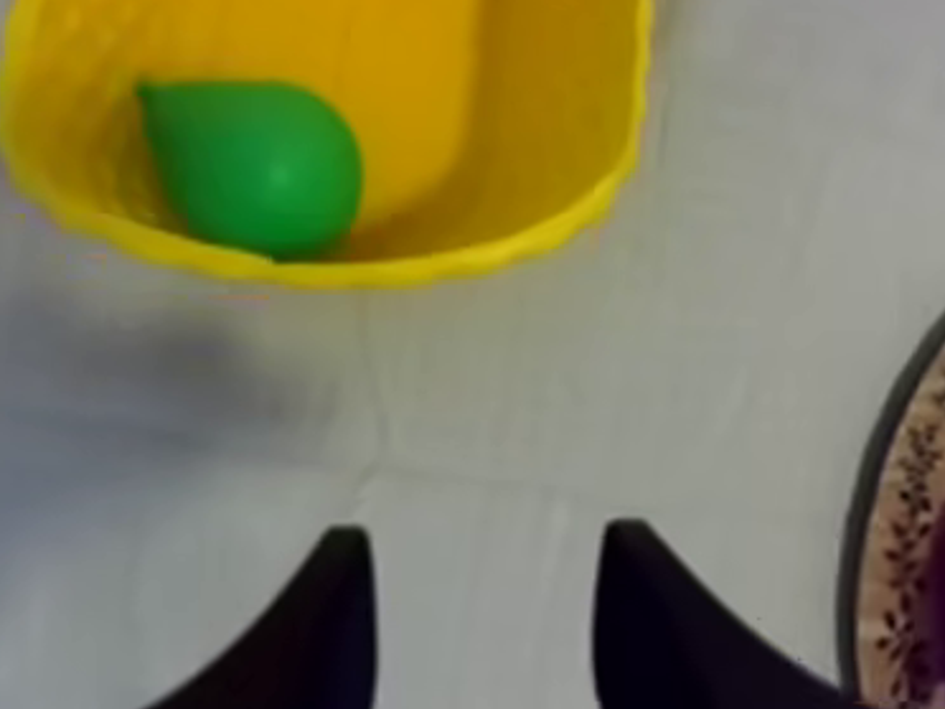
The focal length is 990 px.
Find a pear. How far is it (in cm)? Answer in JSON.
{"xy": [257, 166], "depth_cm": 33.4}
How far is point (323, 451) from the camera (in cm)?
37.6
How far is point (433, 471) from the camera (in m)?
0.381
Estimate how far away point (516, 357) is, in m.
0.385
